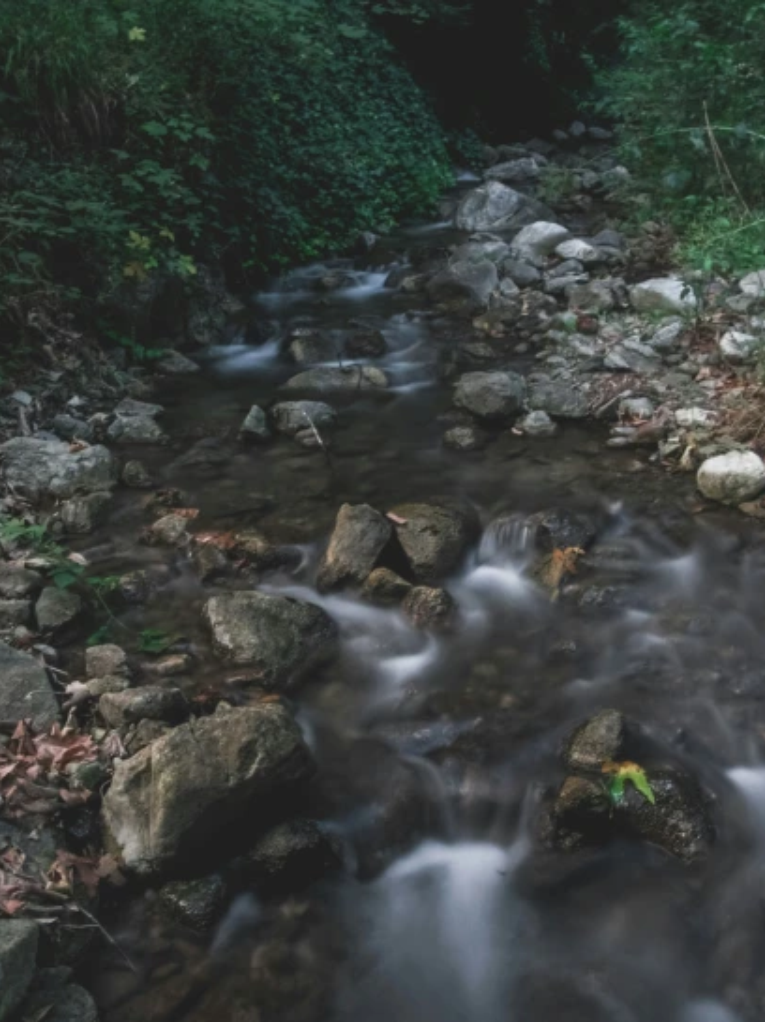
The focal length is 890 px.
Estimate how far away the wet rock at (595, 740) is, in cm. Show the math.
Endpoints: (597, 713), (597, 770)
Actual span ≈ 23.2 cm
Span in pixels = 770 − 713 = 57 px
Distance = focal length × actual span / span in pixels = 890 × 23.2 / 57 = 362.2 cm
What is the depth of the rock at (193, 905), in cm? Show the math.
Endpoints: (158, 896), (227, 896)
Actual span ≈ 23.6 cm
Span in pixels = 227 − 158 = 69 px
Distance = focal length × actual span / span in pixels = 890 × 23.6 / 69 = 304.4 cm
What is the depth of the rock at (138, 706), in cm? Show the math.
Endpoints: (97, 708), (188, 703)
Actual span ≈ 35.9 cm
Span in pixels = √((188 − 97)² + (708 − 703)²) = 91 px
Distance = focal length × actual span / span in pixels = 890 × 35.9 / 91 = 351.1 cm
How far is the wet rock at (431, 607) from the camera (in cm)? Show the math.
Endpoints: (400, 607), (456, 607)
Actual span ≈ 27.5 cm
Span in pixels = 456 − 400 = 56 px
Distance = focal length × actual span / span in pixels = 890 × 27.5 / 56 = 437.1 cm
